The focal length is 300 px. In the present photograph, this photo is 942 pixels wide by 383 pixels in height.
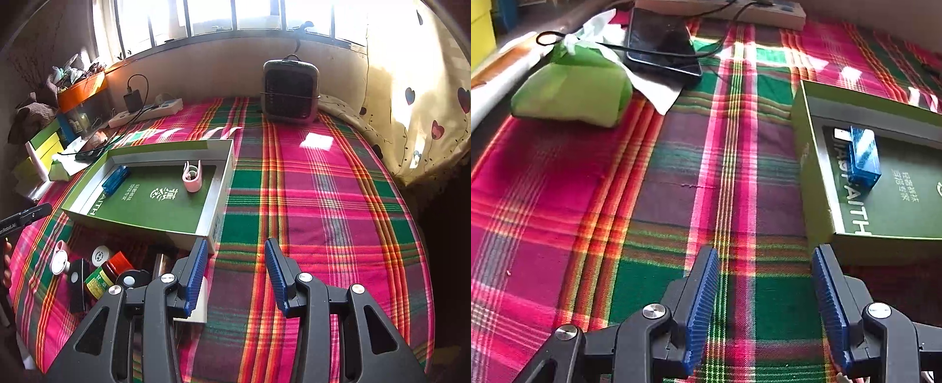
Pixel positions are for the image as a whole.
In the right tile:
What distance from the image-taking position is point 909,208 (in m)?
0.19

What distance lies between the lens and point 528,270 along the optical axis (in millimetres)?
153

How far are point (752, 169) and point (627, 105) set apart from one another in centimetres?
11.1

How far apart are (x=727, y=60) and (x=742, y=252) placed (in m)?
0.22

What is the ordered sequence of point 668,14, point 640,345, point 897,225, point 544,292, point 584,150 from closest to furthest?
point 640,345, point 544,292, point 897,225, point 584,150, point 668,14

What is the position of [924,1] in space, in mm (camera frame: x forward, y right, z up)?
(379, 404, 374)

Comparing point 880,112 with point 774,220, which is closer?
point 774,220

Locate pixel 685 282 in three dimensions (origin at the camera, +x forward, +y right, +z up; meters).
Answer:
(0.099, -0.008, -0.031)

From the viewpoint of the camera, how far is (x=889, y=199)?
7.74 inches

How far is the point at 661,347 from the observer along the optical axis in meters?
0.07

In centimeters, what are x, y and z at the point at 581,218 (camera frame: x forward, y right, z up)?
(17.7, -7.9, -1.8)

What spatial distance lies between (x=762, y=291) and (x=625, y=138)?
0.15m

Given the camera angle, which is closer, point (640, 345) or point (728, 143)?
point (640, 345)

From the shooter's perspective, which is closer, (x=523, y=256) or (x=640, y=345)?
(x=640, y=345)

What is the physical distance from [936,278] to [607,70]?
27.4 cm

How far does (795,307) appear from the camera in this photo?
15.0 centimetres

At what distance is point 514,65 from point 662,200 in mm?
280

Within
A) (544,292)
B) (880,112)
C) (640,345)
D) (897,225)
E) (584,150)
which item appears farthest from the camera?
(880,112)

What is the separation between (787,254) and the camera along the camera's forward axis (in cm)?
17.0

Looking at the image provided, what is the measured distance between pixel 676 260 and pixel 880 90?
0.30 m

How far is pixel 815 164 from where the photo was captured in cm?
17.4

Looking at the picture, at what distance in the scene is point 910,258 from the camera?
151 millimetres

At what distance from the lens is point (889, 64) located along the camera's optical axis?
36.2cm
